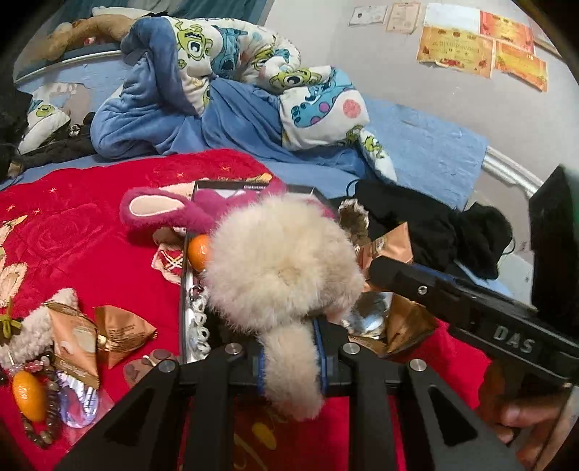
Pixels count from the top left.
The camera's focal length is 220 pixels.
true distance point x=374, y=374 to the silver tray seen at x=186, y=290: 6 in
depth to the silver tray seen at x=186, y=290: 6 in
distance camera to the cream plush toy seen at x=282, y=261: 3 in
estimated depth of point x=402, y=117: 30 in
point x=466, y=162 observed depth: 23 in
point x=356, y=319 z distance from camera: 6 in
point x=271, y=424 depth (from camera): 4 in
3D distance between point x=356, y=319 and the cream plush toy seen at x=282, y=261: 4 in
